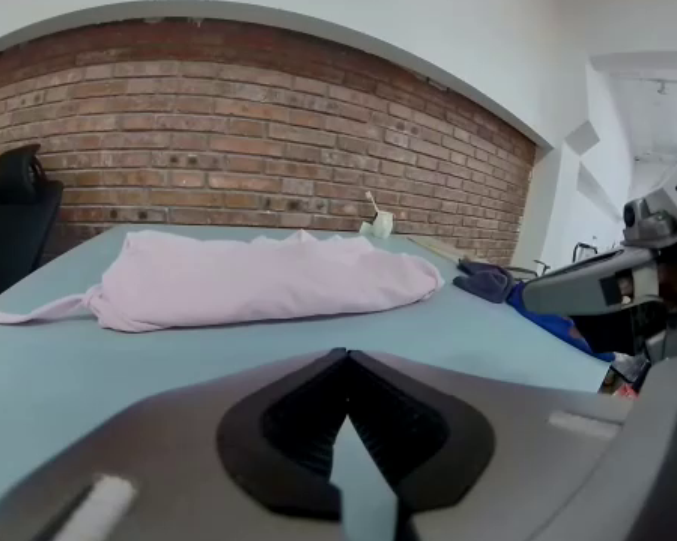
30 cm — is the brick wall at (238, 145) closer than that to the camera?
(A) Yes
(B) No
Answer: B
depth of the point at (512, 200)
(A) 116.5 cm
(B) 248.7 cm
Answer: A
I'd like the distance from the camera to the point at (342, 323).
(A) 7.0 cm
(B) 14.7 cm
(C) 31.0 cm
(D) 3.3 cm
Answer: C
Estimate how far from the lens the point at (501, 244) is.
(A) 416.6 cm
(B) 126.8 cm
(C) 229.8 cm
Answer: B
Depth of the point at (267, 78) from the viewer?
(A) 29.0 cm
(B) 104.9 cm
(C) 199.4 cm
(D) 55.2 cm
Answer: D
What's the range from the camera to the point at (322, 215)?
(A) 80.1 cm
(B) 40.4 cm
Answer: A
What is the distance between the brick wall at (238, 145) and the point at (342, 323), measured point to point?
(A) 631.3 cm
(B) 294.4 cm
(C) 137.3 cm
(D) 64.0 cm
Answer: D
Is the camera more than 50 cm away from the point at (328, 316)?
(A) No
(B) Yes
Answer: A
